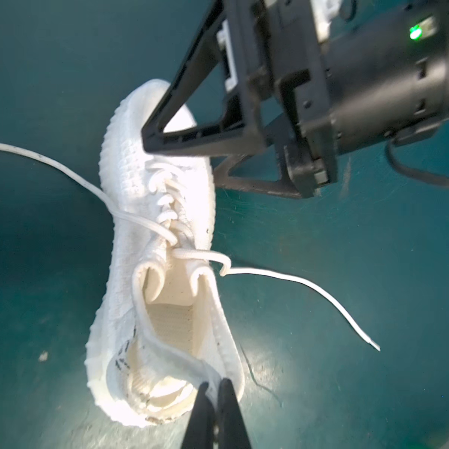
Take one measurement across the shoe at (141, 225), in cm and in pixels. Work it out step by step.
Real span ≈ 21.2 cm
Endpoints: (122, 101), (171, 420)
Span in pixels = sqrt((171 - 122)^2 + (420 - 101)^2) = 323 px
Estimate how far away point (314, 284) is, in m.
0.270
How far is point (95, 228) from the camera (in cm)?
20.7
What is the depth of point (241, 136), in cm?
10.7
